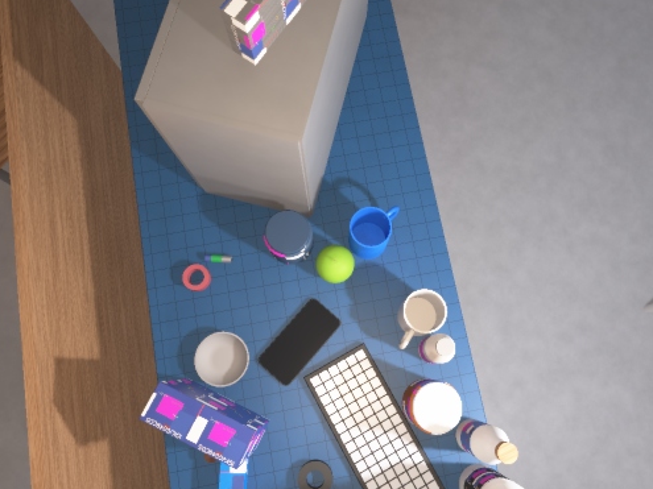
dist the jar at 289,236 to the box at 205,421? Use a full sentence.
The real-world distance between the jar at 289,236 and the box at 205,421 is approximately 0.345m.
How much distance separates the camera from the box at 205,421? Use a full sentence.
The distance between the camera and the box at 205,421 comes out to 0.901m.
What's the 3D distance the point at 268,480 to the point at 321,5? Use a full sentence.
The distance separating the point at 268,480 and the point at 321,5 is roughly 0.808m.
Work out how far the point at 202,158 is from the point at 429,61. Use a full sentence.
A string stretched from the point at 202,158 to the point at 429,61 would measure 1.484m.
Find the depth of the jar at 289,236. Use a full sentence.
From the viewpoint of this photo, the jar at 289,236 is 1.060m away.
